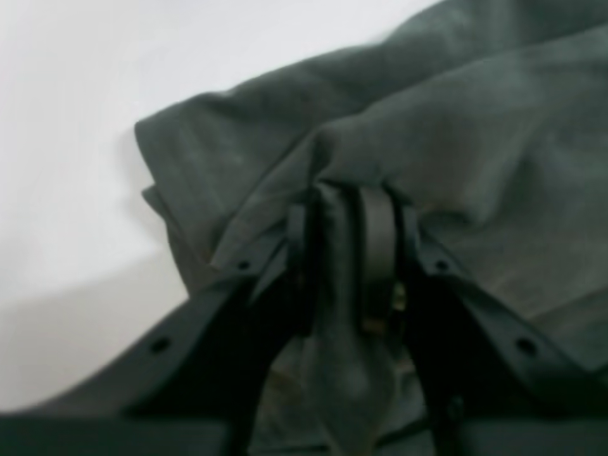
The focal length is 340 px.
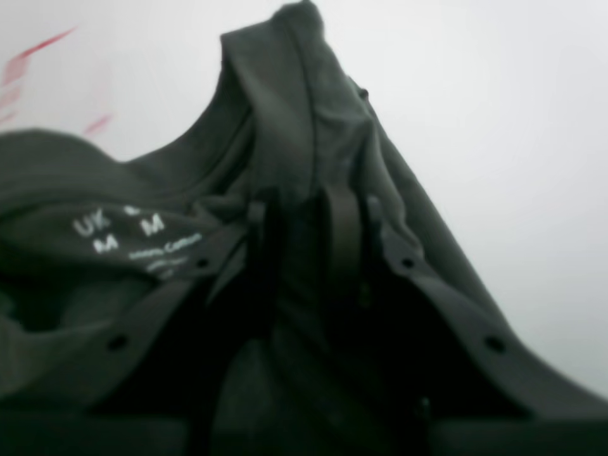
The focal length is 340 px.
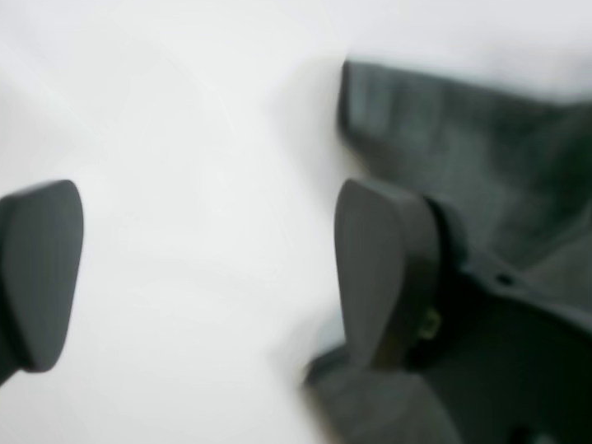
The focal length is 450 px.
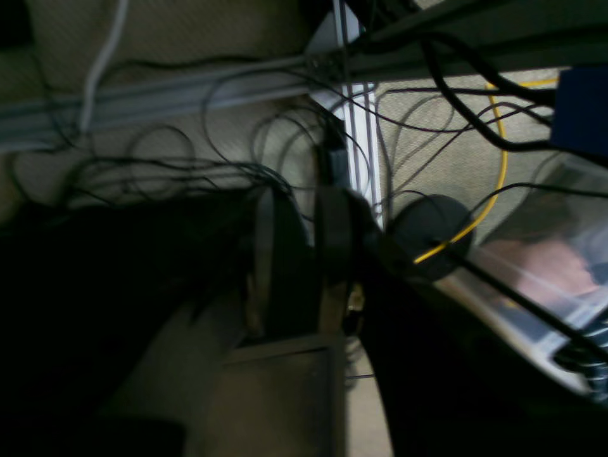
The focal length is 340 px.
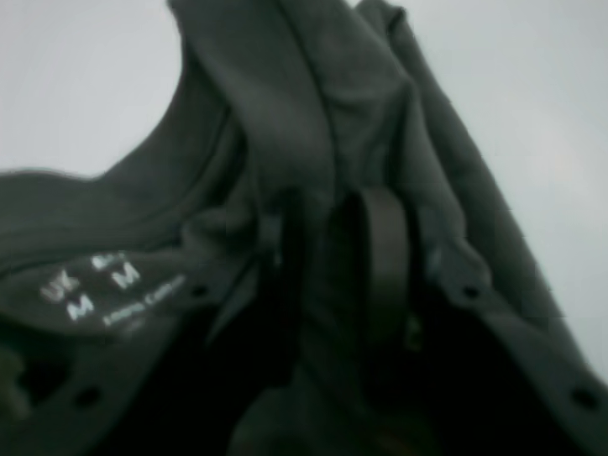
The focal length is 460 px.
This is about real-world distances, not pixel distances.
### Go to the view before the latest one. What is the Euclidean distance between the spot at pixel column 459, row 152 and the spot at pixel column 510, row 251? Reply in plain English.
Roughly 10.0 inches in a straight line.

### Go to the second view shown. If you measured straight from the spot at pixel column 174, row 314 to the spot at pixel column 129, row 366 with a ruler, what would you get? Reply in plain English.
I'd say 0.5 inches.

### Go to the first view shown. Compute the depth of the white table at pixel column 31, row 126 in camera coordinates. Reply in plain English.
Close to 5.3 inches.

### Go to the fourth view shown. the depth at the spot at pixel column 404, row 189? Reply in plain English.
Estimated at 28.9 inches.

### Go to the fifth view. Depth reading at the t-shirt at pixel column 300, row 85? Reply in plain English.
Approximately 5.2 inches.

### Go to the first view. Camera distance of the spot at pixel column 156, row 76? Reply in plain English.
That's 4.8 inches.

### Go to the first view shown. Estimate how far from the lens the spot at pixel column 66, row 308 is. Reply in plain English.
I'd say 5.7 inches.

